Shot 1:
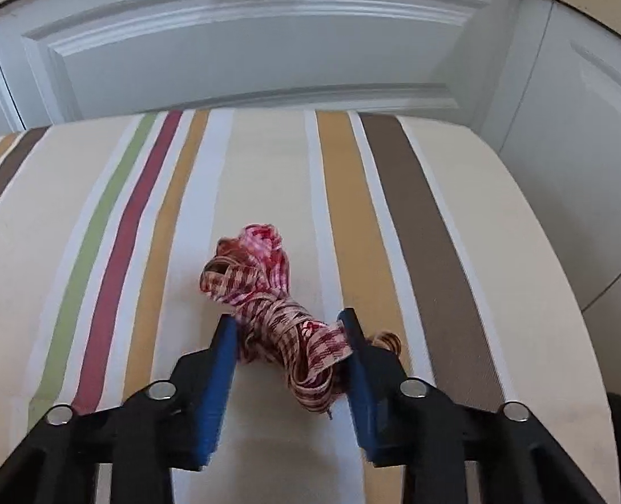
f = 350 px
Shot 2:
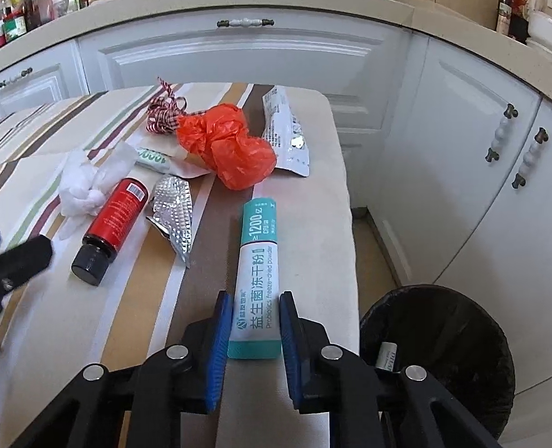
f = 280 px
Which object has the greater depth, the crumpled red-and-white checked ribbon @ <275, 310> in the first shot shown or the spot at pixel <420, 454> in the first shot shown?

the crumpled red-and-white checked ribbon @ <275, 310> in the first shot shown

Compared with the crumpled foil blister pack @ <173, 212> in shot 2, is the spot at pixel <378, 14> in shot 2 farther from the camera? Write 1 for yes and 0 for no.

1

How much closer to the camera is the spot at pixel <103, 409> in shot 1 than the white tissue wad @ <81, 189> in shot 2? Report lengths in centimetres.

3.5 cm

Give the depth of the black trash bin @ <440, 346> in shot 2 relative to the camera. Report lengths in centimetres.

35.3 cm

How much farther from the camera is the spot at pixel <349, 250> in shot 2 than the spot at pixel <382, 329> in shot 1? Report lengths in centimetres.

2.3 cm

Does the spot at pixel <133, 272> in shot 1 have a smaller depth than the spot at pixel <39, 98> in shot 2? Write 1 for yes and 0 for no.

1

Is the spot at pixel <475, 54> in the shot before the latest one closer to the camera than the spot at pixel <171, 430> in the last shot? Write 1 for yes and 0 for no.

0

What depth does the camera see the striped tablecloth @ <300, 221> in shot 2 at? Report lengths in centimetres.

17.4 cm

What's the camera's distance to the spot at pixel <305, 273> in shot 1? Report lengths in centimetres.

15.2 cm

